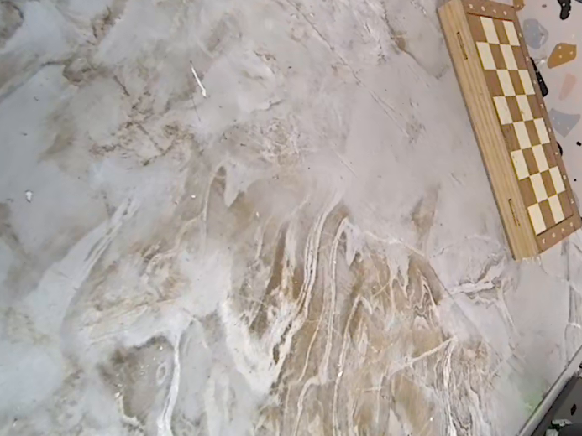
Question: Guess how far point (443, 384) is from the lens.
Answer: 15.8in

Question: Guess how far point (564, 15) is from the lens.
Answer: 25.9in

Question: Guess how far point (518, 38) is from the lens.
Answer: 22.4in

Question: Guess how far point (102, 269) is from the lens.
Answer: 10.7in

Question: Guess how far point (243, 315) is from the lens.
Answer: 12.2in

